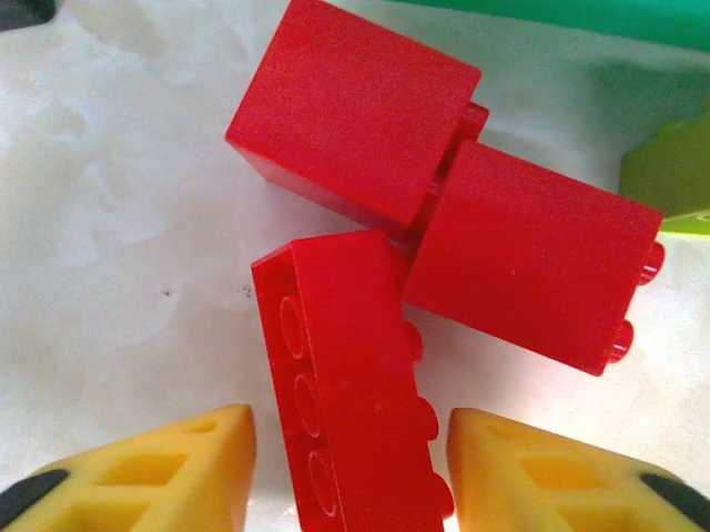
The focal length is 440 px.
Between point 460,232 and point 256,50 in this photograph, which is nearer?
point 460,232

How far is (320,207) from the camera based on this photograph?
111mm

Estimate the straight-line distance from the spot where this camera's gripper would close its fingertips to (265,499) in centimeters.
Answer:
3.6

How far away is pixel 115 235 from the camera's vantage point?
114 mm

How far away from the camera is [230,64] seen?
0.372 ft

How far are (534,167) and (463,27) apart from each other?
55mm

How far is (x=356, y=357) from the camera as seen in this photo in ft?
0.238

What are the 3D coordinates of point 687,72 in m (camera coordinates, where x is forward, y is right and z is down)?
(0.107, 0.084, -0.049)

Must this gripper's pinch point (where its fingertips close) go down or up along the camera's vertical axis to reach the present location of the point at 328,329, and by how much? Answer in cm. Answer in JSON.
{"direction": "up", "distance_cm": 2.4}

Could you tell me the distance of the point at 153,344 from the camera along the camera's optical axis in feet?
0.368

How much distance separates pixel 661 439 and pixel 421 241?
0.083m

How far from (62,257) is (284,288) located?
66 millimetres

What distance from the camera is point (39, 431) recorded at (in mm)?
113

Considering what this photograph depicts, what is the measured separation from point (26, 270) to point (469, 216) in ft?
0.373

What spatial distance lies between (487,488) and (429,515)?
10 millimetres

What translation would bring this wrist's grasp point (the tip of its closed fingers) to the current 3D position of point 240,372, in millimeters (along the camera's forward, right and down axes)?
(17, -28, -8)

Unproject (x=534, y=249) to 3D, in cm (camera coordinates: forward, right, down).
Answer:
(7.7, 3.3, -0.3)

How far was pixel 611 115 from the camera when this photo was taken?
10.8 centimetres

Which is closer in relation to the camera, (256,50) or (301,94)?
(301,94)

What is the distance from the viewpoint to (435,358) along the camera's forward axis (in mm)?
108

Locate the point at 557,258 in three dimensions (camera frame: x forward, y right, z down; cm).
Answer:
(7.7, 3.7, -0.2)

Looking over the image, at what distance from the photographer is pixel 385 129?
0.079 m

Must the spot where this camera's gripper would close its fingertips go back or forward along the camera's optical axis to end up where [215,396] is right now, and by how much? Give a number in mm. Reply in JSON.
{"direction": "forward", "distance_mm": 17}

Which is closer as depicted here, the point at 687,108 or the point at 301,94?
the point at 301,94

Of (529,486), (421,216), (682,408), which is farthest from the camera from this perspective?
(682,408)

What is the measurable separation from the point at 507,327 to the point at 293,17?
6.9cm

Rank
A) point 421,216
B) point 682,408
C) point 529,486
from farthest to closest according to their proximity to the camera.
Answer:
point 682,408, point 421,216, point 529,486
